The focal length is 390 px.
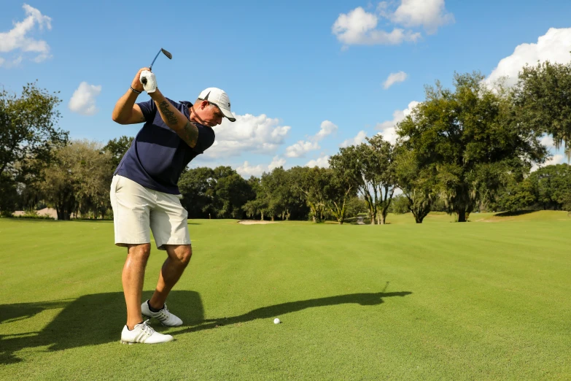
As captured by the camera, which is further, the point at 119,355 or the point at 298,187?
the point at 298,187

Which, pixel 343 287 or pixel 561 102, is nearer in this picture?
pixel 343 287

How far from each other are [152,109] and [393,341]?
3186mm

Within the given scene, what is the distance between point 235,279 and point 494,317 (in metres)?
3.97

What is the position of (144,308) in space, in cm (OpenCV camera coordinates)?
(-153, 128, 427)

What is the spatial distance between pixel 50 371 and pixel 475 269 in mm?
7200

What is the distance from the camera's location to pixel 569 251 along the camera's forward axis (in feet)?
34.9

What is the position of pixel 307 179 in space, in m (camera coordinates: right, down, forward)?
(3.19, -1.65, 57.06)

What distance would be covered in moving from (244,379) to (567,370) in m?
2.43

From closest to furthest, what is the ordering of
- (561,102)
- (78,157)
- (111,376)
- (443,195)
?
1. (111,376)
2. (561,102)
3. (443,195)
4. (78,157)

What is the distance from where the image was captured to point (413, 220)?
64.4 meters

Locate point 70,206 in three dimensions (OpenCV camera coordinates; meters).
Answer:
(-28.00, 2.04, 50.91)

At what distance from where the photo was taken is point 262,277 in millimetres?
6891

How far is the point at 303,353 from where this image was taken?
10.6 ft

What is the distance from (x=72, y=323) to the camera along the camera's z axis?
409cm

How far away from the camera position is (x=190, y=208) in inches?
2948

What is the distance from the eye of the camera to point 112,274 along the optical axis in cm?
731

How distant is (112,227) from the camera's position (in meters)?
26.0

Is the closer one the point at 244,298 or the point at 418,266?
the point at 244,298

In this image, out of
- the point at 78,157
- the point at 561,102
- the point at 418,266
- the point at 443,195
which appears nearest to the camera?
the point at 418,266

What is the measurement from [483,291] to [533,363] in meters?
2.73

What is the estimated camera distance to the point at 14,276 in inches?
281

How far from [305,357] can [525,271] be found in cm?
620
